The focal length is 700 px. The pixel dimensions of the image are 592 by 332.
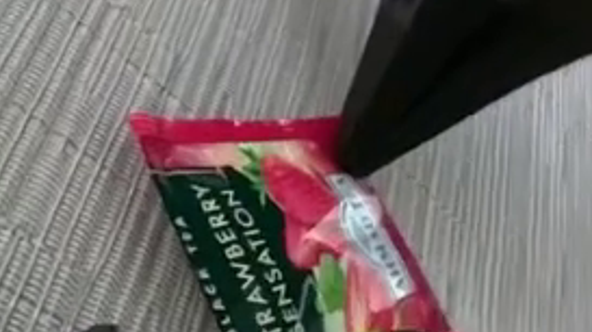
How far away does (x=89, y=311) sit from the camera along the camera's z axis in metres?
0.119

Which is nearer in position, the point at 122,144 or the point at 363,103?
the point at 122,144

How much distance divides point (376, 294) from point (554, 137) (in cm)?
14.5

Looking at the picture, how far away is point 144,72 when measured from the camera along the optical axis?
0.148 m

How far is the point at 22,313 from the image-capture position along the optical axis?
11.0 centimetres

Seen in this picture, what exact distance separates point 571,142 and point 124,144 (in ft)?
0.676

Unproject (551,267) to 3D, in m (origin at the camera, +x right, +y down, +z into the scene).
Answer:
(0.085, 0.035, 0.245)

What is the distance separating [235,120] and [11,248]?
0.209 feet

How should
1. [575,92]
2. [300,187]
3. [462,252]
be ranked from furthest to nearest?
[575,92] → [462,252] → [300,187]

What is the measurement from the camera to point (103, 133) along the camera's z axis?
0.441 feet

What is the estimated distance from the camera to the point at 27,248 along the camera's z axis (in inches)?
4.53

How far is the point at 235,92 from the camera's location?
165 millimetres

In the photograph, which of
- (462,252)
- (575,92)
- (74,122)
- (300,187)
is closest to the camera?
(74,122)

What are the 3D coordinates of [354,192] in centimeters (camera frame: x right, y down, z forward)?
(1.3, 0.7, 17.3)

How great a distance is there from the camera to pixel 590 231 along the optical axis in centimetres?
27.6

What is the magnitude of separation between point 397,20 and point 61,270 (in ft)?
0.294

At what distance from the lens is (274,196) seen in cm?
15.3

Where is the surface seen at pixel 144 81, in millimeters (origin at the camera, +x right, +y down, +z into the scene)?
(-32, -18, 147)

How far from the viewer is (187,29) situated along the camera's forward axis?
0.161 meters

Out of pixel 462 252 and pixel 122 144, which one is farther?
pixel 462 252

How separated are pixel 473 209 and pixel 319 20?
0.247 feet

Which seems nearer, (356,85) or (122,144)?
(122,144)

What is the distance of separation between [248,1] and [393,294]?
0.262ft
